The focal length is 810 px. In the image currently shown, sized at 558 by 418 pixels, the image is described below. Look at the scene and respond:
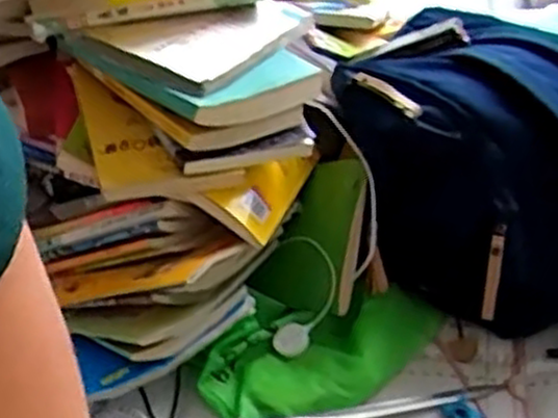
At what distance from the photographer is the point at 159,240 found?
852 millimetres

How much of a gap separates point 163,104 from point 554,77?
45.1 cm

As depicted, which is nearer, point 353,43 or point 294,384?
point 294,384

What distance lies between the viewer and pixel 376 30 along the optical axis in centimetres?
121.8

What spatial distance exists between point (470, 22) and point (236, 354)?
535 mm

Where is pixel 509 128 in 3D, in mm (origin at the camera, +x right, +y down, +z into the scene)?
(230, -80, 827)

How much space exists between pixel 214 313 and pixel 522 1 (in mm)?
901

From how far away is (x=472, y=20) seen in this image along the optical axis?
1067 mm

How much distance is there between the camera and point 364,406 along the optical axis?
81.4 centimetres

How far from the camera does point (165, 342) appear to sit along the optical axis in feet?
2.604

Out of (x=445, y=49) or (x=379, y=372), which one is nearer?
(x=379, y=372)

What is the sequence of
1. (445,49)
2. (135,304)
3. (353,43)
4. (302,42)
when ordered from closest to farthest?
(135,304)
(445,49)
(302,42)
(353,43)

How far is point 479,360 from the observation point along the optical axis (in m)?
0.871

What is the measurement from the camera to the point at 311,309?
34.39 inches

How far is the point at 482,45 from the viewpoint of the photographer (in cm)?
98.6

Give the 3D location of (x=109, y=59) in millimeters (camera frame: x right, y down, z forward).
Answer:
(-168, -148, 809)

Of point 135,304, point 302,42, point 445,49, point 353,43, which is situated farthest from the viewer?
point 353,43

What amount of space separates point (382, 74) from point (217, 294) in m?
0.298

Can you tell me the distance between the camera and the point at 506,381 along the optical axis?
856mm

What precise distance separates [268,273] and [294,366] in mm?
114

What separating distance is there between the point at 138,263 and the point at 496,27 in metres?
0.529

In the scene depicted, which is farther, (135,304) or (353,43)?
(353,43)

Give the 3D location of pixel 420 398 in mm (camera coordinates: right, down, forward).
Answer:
(144, 195, 829)
